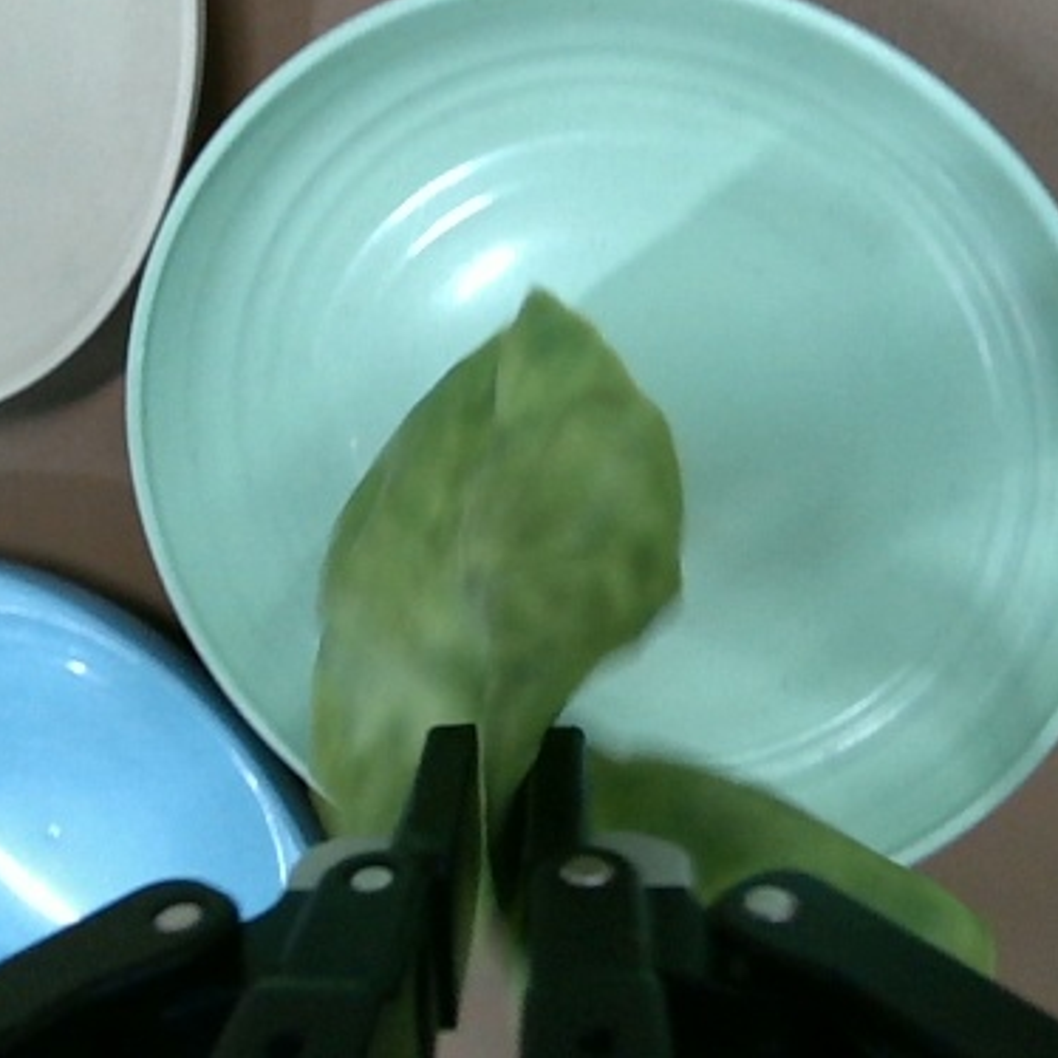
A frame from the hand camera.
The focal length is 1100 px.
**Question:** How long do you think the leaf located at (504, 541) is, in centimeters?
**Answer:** around 7.4 cm

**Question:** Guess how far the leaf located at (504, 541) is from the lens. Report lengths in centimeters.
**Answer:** The camera is 14.9 cm from the leaf located at (504, 541).

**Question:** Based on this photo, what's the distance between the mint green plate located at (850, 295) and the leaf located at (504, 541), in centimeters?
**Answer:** Around 8.4 cm, point to point.

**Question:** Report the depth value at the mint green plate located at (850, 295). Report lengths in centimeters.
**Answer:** That's 19.6 cm.

